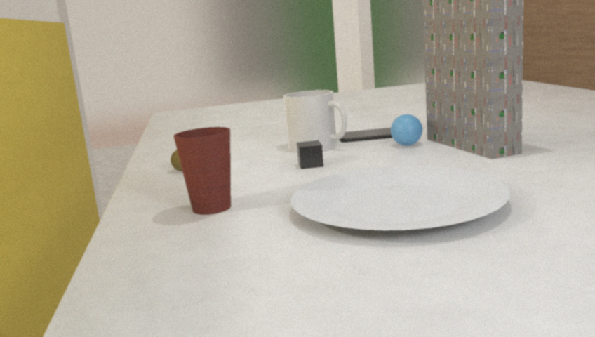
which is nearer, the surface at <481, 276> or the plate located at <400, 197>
The nearer one is the surface at <481, 276>.
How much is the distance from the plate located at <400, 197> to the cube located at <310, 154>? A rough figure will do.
About 23 centimetres apart.
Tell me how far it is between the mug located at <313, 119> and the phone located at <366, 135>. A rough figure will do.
~14 centimetres
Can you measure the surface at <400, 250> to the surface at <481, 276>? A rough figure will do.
Around 9 centimetres, point to point.
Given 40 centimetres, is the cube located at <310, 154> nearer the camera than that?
No
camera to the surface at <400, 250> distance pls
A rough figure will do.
The camera is 58 centimetres from the surface at <400, 250>.
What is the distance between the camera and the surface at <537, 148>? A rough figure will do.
94 centimetres.
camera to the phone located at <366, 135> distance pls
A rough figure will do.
I'd estimate 112 centimetres.
